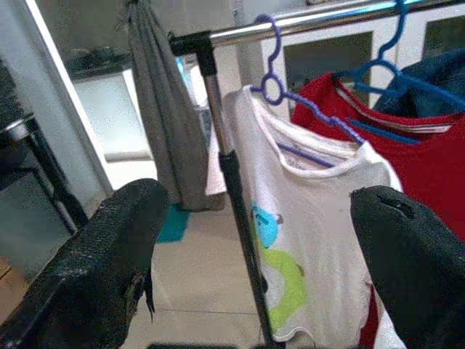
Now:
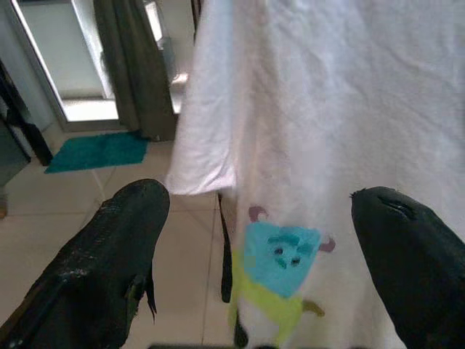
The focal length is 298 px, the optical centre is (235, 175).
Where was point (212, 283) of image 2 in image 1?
out of view
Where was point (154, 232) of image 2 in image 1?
on the gripper
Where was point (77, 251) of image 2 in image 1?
on the gripper
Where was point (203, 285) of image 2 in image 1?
out of view
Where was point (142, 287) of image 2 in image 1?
on the gripper
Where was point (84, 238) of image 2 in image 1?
on the gripper
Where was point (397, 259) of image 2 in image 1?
on the gripper
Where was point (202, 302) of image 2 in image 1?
out of view
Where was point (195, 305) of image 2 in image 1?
out of view
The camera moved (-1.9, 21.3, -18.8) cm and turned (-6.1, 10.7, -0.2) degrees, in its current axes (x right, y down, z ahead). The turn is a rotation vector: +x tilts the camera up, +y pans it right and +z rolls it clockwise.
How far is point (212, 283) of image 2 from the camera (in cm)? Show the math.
Same point in image 1: out of view, so can't triangulate
Depth ≈ 97.4 cm
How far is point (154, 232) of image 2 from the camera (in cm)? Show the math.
Same point in image 1: it moves with the camera, so can't triangulate
Depth ≈ 9.2 cm
